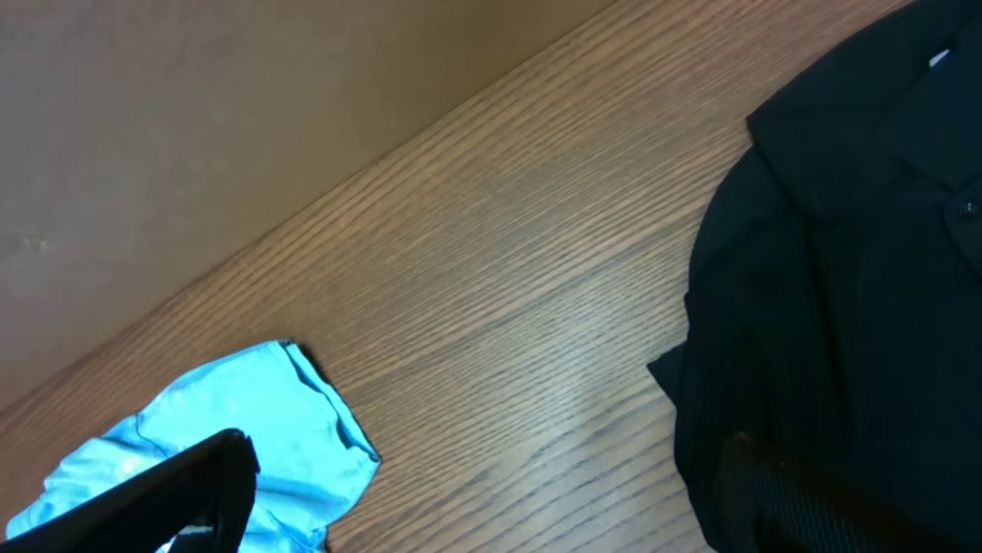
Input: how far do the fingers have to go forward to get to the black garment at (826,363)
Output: 152 mm or so.
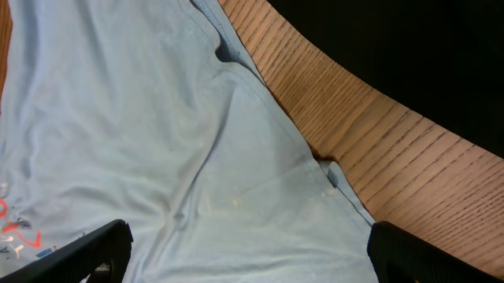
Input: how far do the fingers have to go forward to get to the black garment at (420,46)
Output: 104 mm or so.
